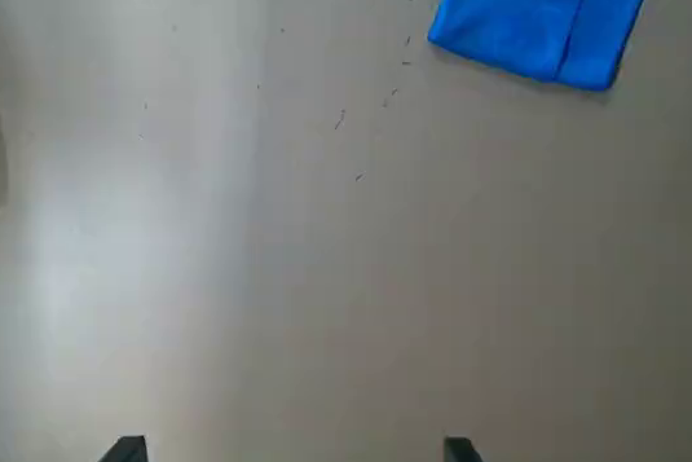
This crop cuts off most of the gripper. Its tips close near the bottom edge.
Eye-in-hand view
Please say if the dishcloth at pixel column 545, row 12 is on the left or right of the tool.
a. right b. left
a
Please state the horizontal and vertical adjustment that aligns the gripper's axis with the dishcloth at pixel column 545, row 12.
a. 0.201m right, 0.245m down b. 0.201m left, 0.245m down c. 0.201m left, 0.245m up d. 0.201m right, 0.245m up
d
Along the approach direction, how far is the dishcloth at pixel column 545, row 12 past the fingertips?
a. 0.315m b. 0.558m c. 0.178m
a
